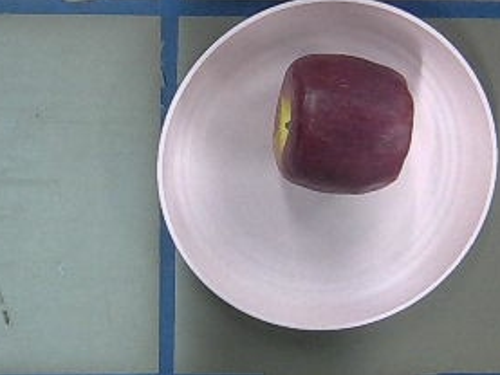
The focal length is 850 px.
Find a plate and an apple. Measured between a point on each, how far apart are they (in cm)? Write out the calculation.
Plate: pixel (322, 260), depth ≈ 52.7 cm
Apple: pixel (343, 123), depth ≈ 43.0 cm
Gap across the image ≈ 7.7 cm
Depth gap = 52.7 − 43.0 = 9.7 cm
Total distance = √(gap across the image² + depth gap²) = √(7.7² + 9.7²) = 12.4 cm
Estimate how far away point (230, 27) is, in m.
0.495
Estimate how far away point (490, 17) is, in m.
0.498
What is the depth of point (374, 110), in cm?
43.1
